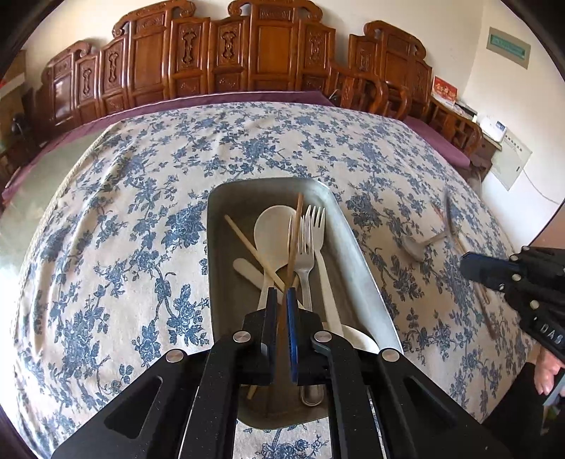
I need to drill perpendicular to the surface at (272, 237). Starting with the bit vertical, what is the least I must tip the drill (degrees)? 21
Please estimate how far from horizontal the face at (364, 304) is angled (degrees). 89
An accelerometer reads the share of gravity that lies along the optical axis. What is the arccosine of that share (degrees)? 40
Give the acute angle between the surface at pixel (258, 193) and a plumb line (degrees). 14
